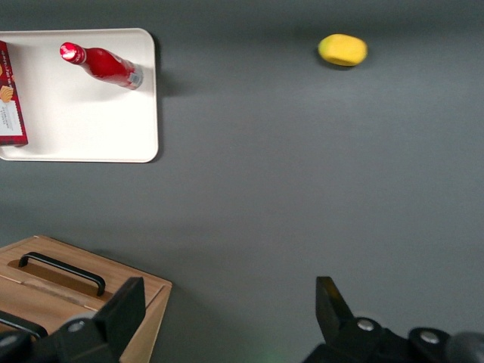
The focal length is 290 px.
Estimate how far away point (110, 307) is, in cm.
11.0
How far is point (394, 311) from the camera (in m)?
0.622
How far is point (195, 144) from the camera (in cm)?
60.4
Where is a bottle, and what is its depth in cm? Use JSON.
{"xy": [103, 64], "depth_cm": 44.2}
